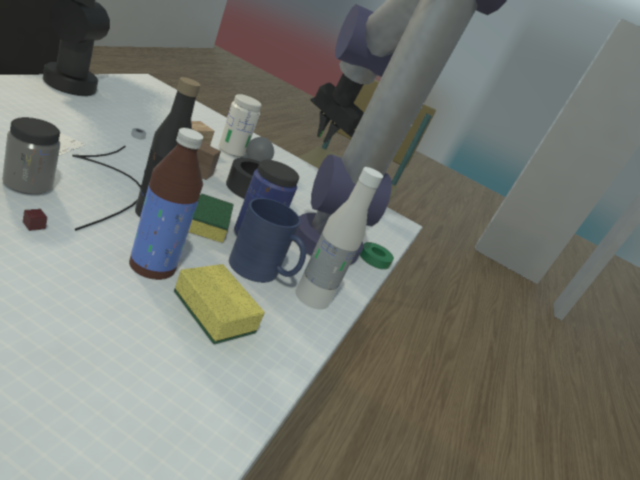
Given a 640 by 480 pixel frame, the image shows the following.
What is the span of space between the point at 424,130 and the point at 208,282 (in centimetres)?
179.0

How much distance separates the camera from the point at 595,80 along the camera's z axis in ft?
9.385

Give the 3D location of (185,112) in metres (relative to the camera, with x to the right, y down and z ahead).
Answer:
(-0.199, -0.189, 0.739)

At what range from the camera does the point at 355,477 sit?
1447 millimetres

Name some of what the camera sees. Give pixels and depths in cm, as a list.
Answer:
- ball (260, 149): 114.9 cm

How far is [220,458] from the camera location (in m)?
0.500

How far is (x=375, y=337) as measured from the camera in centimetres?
208.1

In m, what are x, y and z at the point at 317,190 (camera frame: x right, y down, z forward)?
(-0.005, -0.091, 0.918)

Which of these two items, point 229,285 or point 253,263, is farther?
point 253,263

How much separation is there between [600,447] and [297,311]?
190.1cm

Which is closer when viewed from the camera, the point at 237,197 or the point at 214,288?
the point at 214,288

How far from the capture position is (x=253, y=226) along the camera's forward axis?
0.744 meters

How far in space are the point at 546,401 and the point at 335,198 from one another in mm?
1803

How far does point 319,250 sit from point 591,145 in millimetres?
2800

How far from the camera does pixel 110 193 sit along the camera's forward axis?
32.81 inches

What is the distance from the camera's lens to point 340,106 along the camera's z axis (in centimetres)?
109.0

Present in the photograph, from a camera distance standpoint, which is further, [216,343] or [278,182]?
[278,182]

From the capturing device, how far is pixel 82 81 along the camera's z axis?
1110mm
